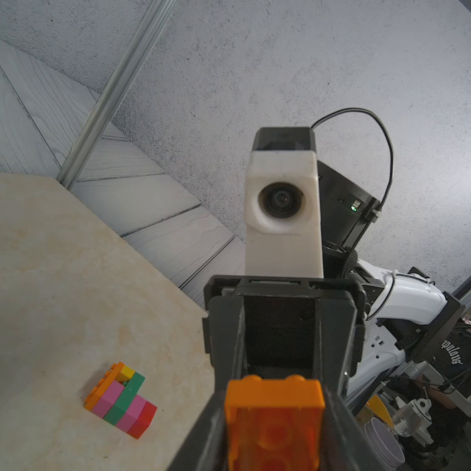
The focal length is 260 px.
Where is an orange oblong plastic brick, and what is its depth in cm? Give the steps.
Pixel: (272, 409)
Edges: (227, 423), (321, 423)
Size in the image = 321 - 227 = 94 px
True size ~ 2.7 cm
Depth = focal length * true size / size in the image = 260 * 2.7 / 94 = 7.5 cm
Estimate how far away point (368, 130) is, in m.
0.66
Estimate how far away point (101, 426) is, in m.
0.36
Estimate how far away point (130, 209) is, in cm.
73.5
